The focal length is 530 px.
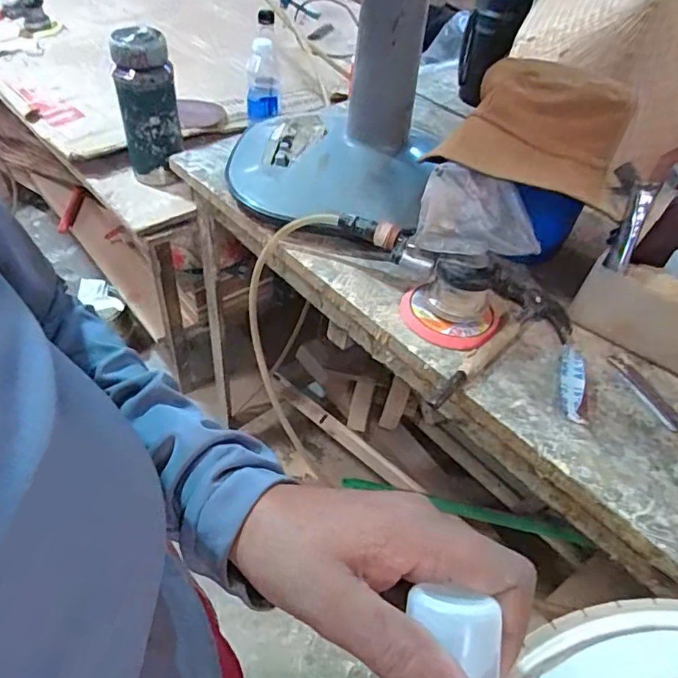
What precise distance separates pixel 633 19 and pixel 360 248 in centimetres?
45.3

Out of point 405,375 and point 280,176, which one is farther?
point 280,176

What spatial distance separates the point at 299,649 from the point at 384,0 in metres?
1.193

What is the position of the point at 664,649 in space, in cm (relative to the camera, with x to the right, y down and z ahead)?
(16.3, 15.6, 26.7)

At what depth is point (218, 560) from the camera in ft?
0.715

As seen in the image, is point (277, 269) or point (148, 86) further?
point (148, 86)

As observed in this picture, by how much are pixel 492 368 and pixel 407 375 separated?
0.097 metres

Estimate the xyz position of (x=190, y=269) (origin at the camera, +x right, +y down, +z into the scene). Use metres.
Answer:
(-0.407, -0.191, 1.430)

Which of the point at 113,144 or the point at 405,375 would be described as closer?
the point at 405,375

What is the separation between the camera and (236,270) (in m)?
1.493

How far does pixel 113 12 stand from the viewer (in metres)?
1.689

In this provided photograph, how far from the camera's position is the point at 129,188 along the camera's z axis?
37.25 inches

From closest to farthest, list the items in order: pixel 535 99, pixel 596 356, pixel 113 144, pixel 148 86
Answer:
pixel 535 99 → pixel 596 356 → pixel 148 86 → pixel 113 144

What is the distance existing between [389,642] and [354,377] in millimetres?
1214

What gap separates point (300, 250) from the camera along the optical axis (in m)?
0.710

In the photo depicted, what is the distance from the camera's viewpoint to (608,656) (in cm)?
26.2

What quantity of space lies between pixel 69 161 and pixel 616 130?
90.6 cm

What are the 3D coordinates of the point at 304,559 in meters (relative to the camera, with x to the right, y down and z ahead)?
(-0.013, 0.082, 0.191)

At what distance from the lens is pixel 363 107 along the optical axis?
751mm

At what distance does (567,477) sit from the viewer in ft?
1.659

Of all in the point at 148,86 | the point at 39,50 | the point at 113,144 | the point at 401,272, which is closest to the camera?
the point at 401,272

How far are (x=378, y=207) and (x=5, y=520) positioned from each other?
653 mm

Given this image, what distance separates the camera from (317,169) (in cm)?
75.1
